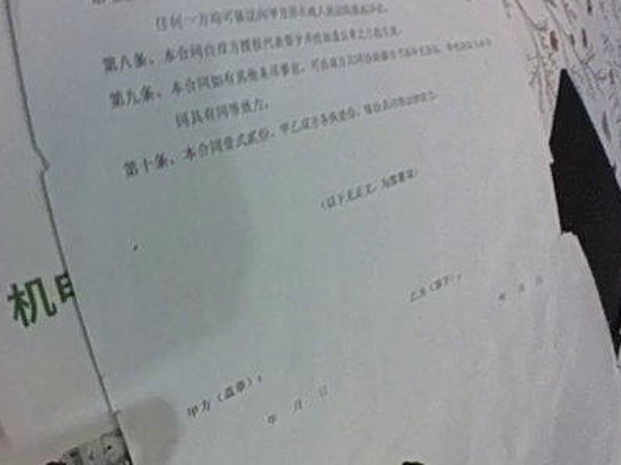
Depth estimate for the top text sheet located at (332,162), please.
It's 0.175 m away.
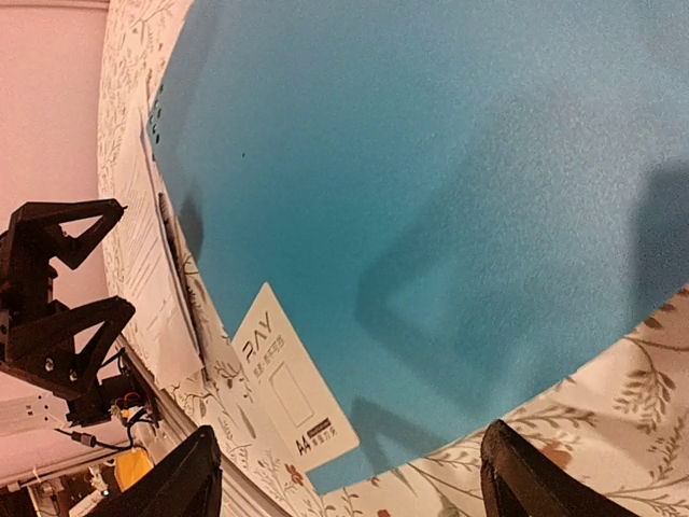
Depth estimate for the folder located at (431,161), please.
It's 0.109 m away.
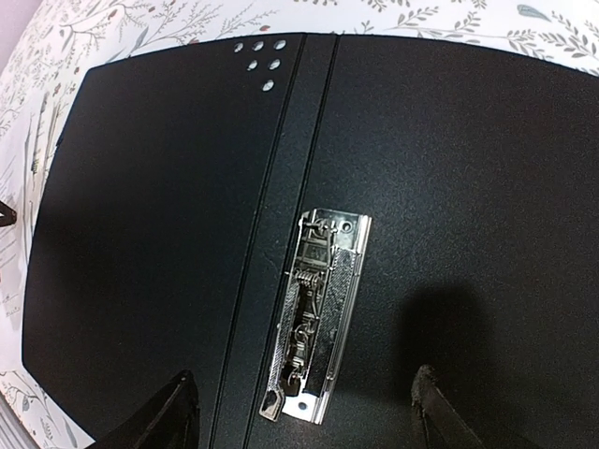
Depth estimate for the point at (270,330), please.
It's 0.145 m away.
